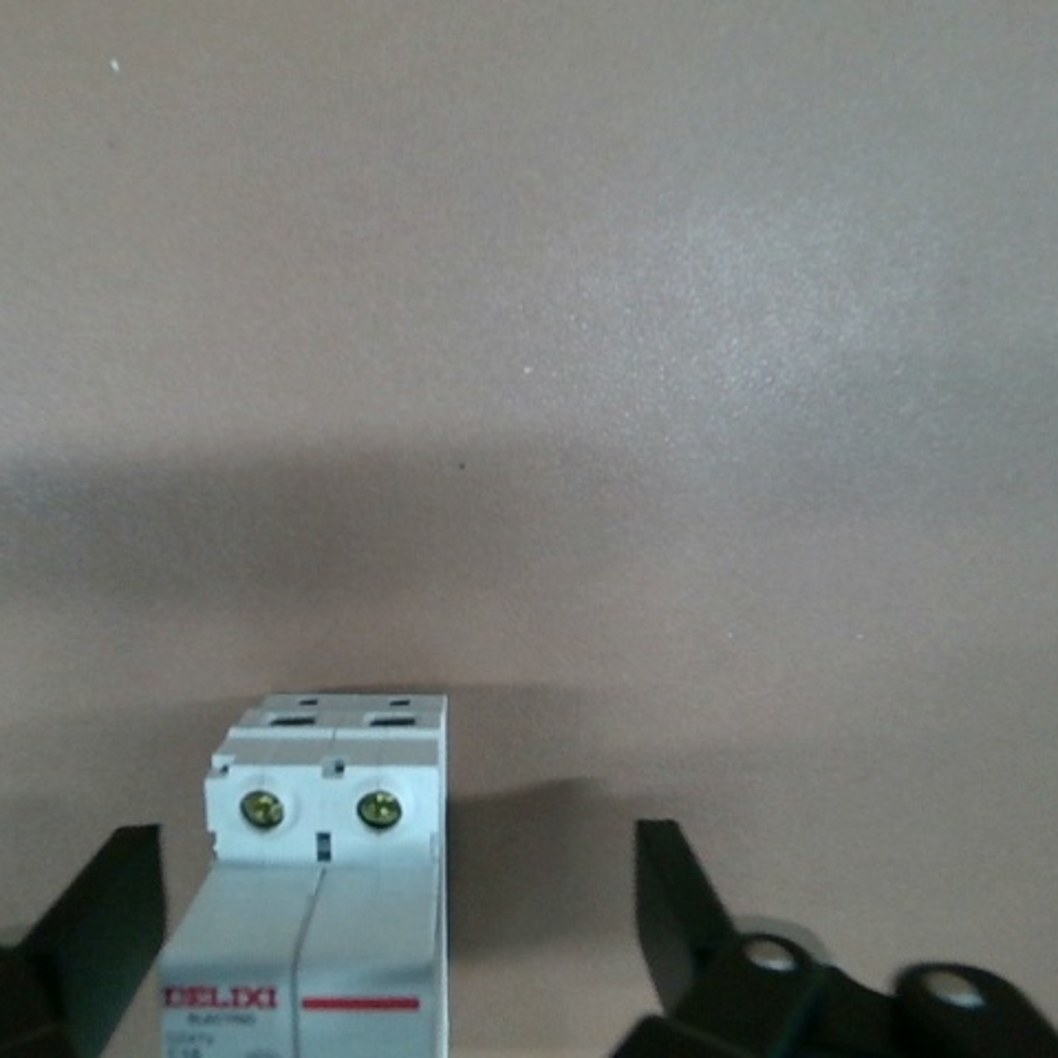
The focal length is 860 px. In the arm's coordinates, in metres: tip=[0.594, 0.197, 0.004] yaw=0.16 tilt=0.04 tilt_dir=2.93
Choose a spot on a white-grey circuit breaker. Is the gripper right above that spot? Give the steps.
White-grey circuit breaker: pixel (322, 882)
Spot straight below the gripper: (398, 843)
Error right in the picture ≈ -0.007 m
Error up in the picture ≈ 0.012 m (measured parallel to the ground, though from here the point appears below the landing spot)
Picture right, in the arm's axes = (cos(yaw), sin(yaw)) = (cos(0.16), sin(0.16)) = (0.987, 0.159)
Picture up, in the arm's axes = (-sin(yaw), cos(yaw)) = (-0.159, 0.987)
Move = error right * picture right + error up * picture up = -0.007 * (0.987, 0.159) + 0.012 * (-0.159, 0.987) = (-0.009, 0.011) m
Target = tip + move = (0.594, 0.197) + (-0.009, 0.011) = (0.585, 0.208) m
Distance to move = sqrt((-0.009)^2 + 0.011^2) = 0.014 m
Lined up (within 0.02 m)? 0.014 < 0.02, so yes
